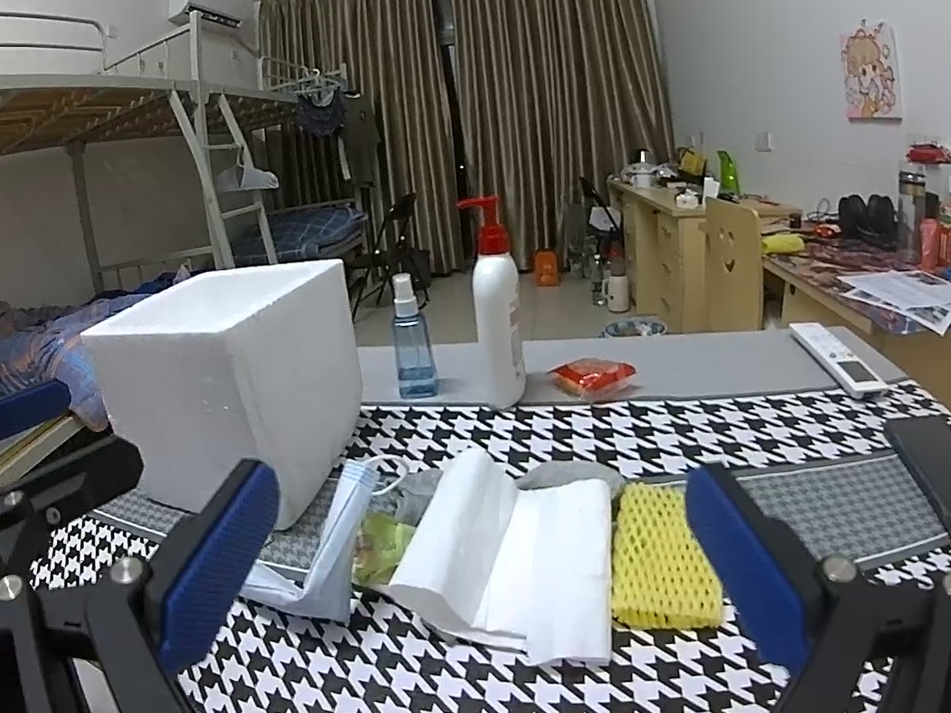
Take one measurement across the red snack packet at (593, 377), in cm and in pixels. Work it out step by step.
True size ≈ 8.1 cm
Endpoints: (555, 381), (636, 373)
Apparent size = √((636 − 555)² + (381 − 373)²) = 81 px
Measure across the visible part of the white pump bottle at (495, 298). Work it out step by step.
True size ≈ 19.9 cm
Endpoints: (483, 196), (508, 406)
Apparent size = √((508 − 483)² + (406 − 196)²) = 211 px
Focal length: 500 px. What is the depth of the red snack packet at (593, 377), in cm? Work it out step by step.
Distance from the camera = focal length × true size / apparent size = 500 × 8.1 / 81 = 50.0 cm
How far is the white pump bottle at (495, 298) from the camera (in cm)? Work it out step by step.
Distance from the camera = focal length × true size / apparent size = 500 × 19.9 / 211 = 47.2 cm
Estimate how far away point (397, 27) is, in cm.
344.5
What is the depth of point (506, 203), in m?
3.82
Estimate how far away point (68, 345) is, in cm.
111.5
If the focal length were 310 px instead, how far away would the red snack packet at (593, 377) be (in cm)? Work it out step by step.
Distance from the camera = focal length × true size / apparent size = 310 × 8.1 / 81 = 31.0 cm
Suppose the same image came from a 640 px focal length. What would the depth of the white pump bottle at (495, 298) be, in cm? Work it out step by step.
Distance from the camera = focal length × true size / apparent size = 640 × 19.9 / 211 = 60.4 cm
